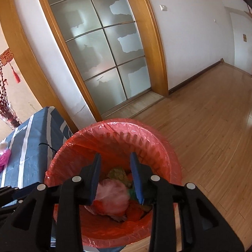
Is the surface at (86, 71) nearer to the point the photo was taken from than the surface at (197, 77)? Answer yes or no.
yes
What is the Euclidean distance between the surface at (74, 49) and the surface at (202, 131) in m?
roughly 1.523 meters
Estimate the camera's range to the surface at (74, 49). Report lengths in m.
roughly 0.941 meters
